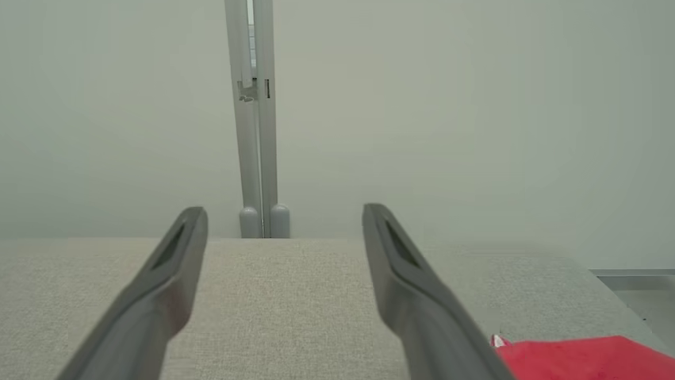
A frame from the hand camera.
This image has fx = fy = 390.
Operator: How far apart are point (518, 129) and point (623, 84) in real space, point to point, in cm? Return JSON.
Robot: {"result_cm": 16.7}
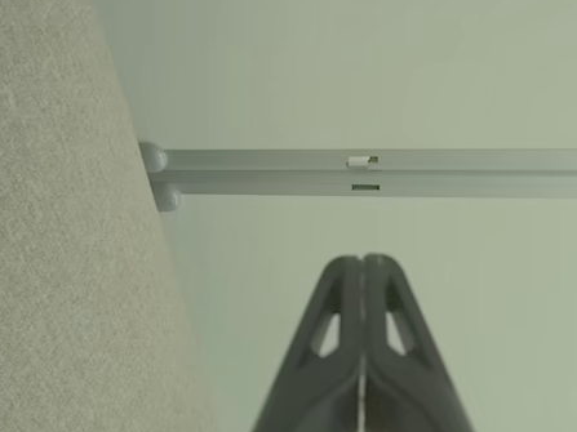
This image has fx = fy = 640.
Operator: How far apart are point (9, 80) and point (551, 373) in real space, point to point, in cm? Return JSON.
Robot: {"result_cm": 80.5}
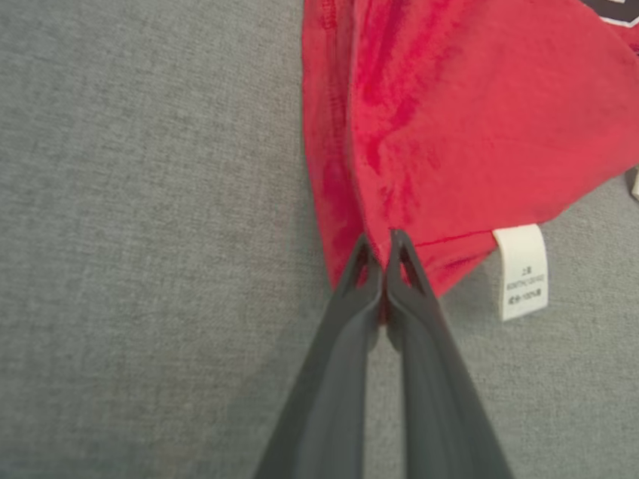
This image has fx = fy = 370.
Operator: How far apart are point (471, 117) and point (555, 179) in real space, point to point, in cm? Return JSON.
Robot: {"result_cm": 5.2}
